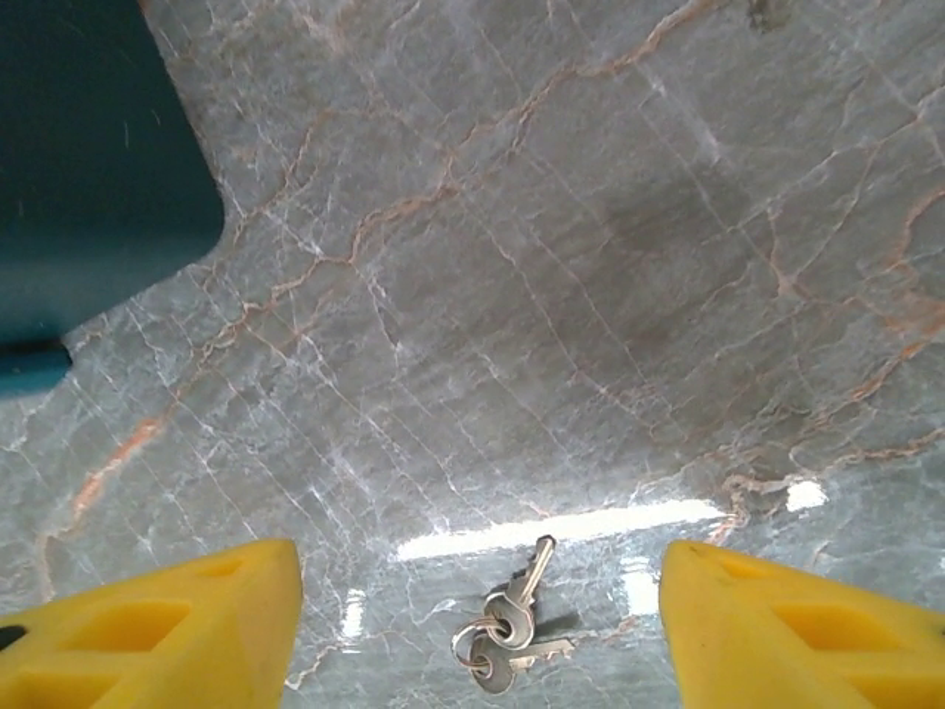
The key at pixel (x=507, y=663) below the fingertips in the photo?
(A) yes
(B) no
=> A
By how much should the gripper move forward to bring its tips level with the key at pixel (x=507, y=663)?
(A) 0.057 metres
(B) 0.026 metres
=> B
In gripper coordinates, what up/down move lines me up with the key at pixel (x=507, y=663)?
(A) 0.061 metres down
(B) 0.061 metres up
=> A
